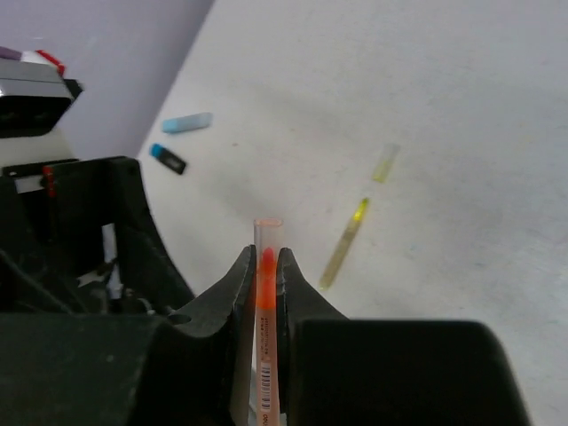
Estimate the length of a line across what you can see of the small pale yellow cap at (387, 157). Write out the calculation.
Real size ≈ 4.2 cm
Edges: (376, 181), (394, 144)
Size in the image = √((394 − 376)² + (181 − 144)²) = 41 px
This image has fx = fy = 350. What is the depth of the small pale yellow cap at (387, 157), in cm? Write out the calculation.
Depth = focal length × real size ÷ size in the image = 350 × 4.2 ÷ 41 = 35.9 cm
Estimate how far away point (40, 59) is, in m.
0.200
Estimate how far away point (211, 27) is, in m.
0.628
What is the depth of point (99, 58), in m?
0.607
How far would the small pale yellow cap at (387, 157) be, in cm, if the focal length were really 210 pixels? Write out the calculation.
Depth = focal length × real size ÷ size in the image = 210 × 4.2 ÷ 41 = 21.5 cm
